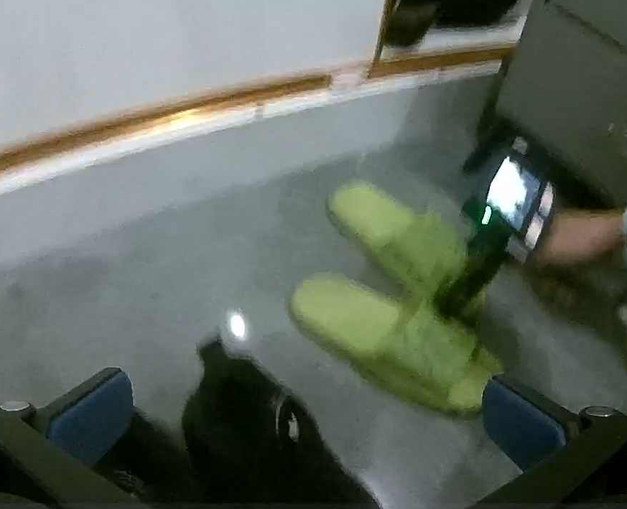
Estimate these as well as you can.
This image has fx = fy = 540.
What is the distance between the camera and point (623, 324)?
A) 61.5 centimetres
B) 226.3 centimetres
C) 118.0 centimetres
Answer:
A
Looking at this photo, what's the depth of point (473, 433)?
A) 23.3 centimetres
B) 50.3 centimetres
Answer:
B
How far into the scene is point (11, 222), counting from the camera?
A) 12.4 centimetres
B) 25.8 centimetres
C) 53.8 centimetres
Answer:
C
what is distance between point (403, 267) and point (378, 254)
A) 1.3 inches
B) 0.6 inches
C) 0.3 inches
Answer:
A
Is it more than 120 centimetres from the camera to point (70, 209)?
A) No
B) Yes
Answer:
A
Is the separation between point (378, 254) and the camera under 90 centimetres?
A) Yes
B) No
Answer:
A
